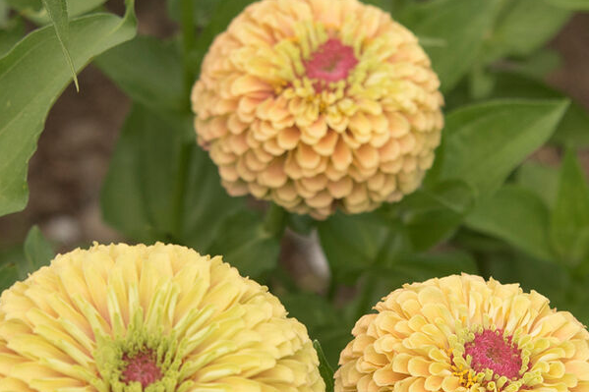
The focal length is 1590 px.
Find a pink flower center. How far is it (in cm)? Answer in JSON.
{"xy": [495, 354], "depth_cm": 36.5}
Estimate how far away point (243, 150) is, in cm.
44.4
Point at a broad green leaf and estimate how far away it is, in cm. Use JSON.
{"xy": [10, 114], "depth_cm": 43.3}
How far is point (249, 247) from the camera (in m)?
0.503
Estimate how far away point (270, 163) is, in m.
0.444
